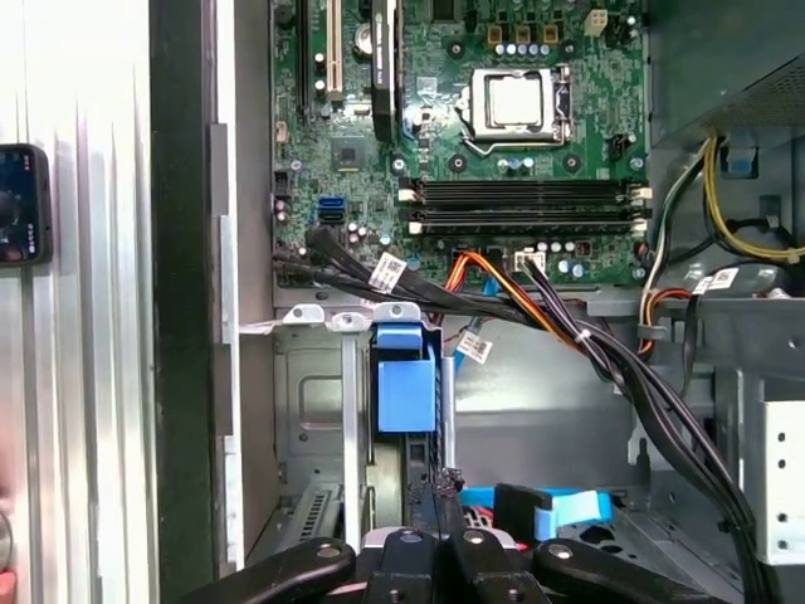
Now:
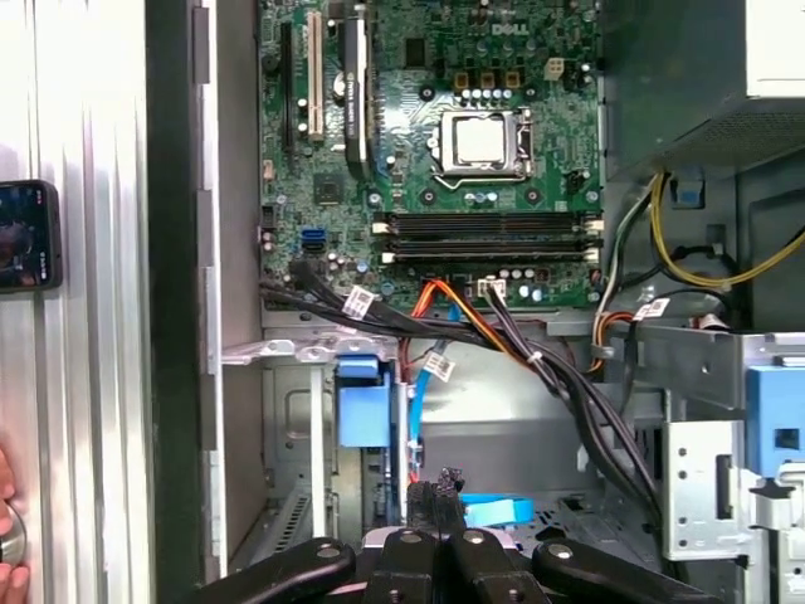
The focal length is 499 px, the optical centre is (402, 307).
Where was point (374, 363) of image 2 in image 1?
[418, 331]
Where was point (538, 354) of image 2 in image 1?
[587, 332]
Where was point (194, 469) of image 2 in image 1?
[205, 459]
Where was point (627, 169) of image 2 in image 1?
[674, 133]
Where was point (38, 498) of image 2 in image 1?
[25, 497]
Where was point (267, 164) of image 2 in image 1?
[280, 126]
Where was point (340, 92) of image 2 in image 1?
[363, 45]
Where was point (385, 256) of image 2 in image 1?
[412, 225]
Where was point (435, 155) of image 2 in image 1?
[466, 117]
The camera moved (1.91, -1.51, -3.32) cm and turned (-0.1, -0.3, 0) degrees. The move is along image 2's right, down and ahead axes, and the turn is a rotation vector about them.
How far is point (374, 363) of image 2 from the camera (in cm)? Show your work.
Same point in image 1: (418, 331)
Lens distortion: small
Without the rotation = (418, 331) rotated by (0.1, 0.3, 0) degrees = (421, 330)
Parallax in x = 421 - 374 = 47 px
Pixels from centre = 421 - 402 = 19 px
Depth = (focal length * move right - pixels from centre * move ahead) / parallax = (499 * 1.91 - 19 * (-3.32)) / 47 = (953.09 - (-63.08)) / 47 = 1016.17 / 47 = 21.6 cm
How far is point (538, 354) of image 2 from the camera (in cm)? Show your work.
Same point in image 1: (587, 332)
Lens distortion: small
Without the rotation = (587, 332) rotated by (0.1, 0.3, 0) degrees = (590, 331)
Parallax in x = 590 - 538 = 52 px
Pixels from centre = 590 - 402 = 188 px
Depth = (focal length * move right - pixels from centre * move ahead) / parallax = (499 * 1.91 - 188 * (-3.32)) / 52 = (953.09 - (-624.16)) / 52 = 1577.25 / 52 = 30.3 cm
